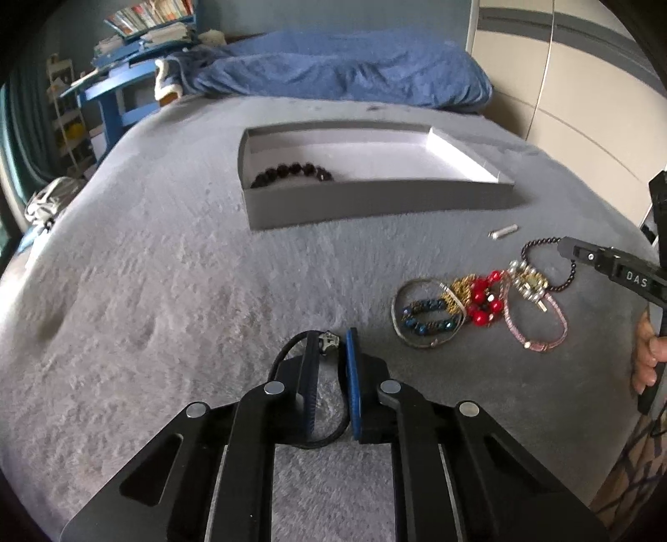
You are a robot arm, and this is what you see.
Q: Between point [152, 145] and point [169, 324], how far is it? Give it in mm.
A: 424 millimetres
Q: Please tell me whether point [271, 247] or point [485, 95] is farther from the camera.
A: point [485, 95]
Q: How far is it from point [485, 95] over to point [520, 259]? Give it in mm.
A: 1024 millimetres
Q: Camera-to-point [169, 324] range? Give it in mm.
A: 131 millimetres
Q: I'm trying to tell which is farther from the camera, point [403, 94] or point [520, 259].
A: point [403, 94]
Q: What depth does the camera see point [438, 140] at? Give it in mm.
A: 340 millimetres
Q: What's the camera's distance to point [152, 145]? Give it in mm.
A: 347 millimetres
